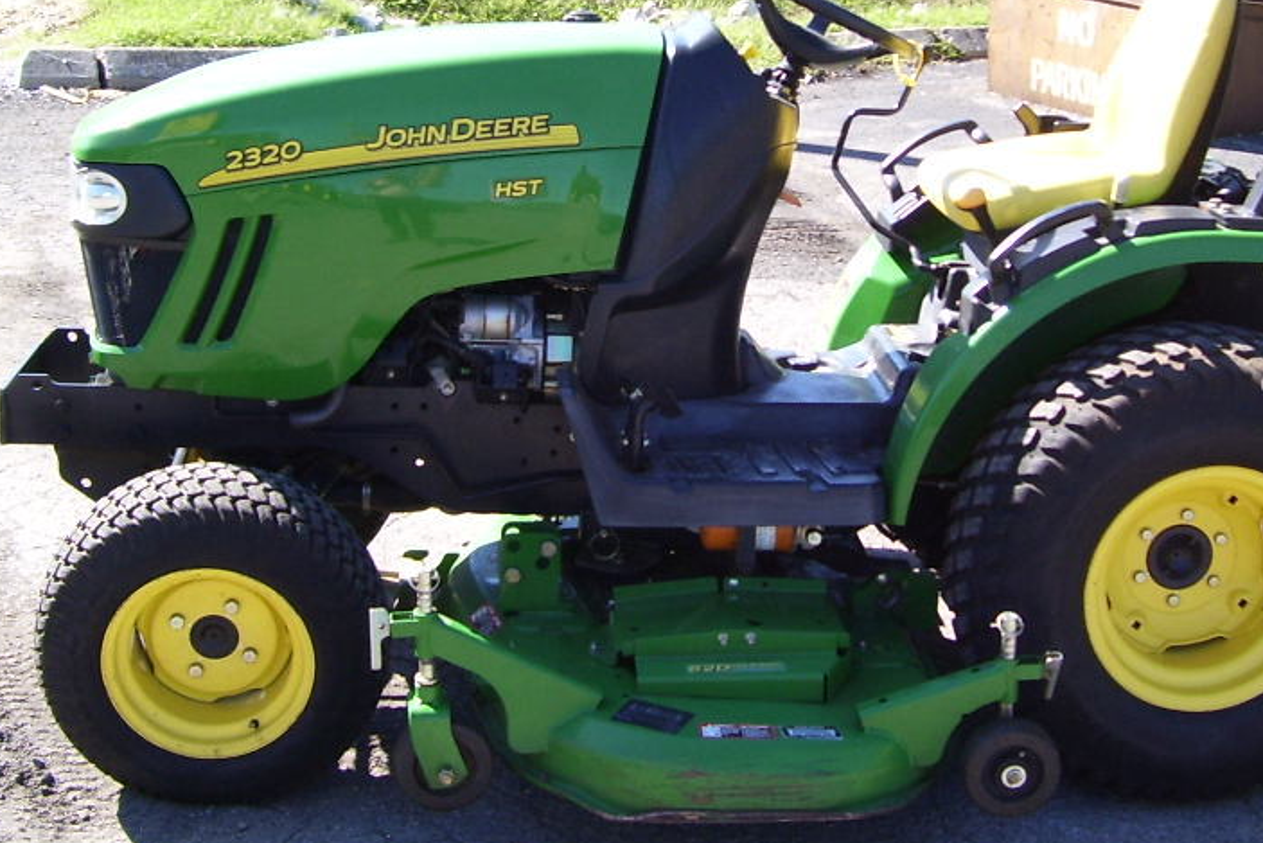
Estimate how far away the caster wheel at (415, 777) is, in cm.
342.1
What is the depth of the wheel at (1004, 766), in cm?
349.3
